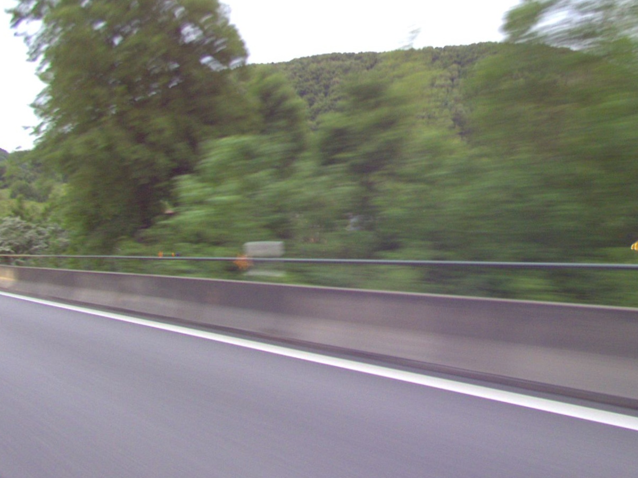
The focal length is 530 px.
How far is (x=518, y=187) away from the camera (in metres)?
15.3

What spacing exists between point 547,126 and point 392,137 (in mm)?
5985

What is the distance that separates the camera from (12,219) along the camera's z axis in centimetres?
4354

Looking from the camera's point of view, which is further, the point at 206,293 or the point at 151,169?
the point at 151,169

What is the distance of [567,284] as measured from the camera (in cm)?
1591

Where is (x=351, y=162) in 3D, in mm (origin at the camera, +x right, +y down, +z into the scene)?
(1315, -2827, 20351)

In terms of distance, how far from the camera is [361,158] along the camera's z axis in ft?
67.0

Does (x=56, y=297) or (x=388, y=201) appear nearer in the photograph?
(x=56, y=297)

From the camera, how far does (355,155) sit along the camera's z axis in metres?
20.4

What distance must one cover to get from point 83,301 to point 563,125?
14330 millimetres

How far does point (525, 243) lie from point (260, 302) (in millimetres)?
10214

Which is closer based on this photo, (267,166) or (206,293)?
(206,293)

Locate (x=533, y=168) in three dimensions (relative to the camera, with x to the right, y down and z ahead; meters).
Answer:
(6.85, -2.18, 16.19)

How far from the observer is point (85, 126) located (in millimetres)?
27538

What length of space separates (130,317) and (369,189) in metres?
11.6

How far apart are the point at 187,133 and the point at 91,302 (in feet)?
52.0

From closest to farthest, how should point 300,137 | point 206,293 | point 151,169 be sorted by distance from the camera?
1. point 206,293
2. point 151,169
3. point 300,137

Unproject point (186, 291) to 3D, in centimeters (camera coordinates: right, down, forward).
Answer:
(-250, 98, 1064)

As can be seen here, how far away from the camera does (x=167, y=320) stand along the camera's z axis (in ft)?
35.6

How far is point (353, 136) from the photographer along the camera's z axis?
69.2 feet

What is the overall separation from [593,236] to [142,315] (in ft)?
44.1

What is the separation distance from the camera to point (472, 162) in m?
18.8

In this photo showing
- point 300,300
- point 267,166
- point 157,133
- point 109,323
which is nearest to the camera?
point 300,300
